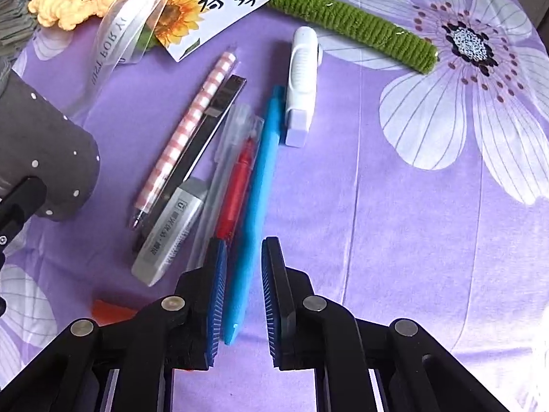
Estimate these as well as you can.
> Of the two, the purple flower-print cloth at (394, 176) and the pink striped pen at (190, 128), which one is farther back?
the pink striped pen
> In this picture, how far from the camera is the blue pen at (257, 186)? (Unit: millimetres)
150 millimetres
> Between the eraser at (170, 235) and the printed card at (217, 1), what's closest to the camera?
the eraser
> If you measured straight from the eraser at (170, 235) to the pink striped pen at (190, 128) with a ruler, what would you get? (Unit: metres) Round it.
0.06 metres
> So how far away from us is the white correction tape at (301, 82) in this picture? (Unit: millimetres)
156 millimetres
